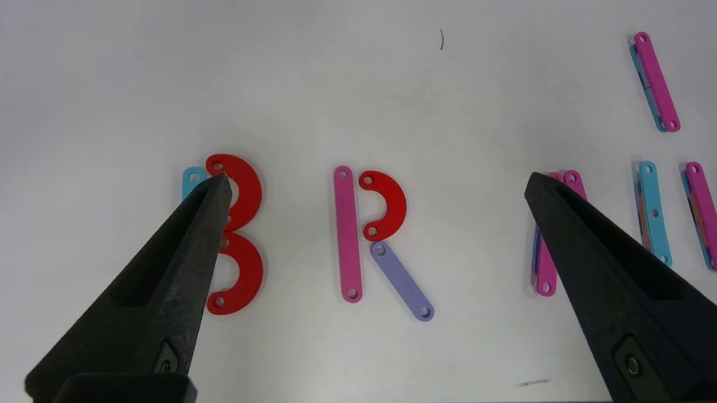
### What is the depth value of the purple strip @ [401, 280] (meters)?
Looks like 0.359m.

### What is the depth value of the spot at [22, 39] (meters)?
Looks like 0.347m.

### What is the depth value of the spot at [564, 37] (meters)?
Looks like 0.465m.

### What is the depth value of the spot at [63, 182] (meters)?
Looks like 0.326m.

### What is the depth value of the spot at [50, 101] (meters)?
Looks like 0.339m.

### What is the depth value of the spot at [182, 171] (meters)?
Looks like 0.346m.

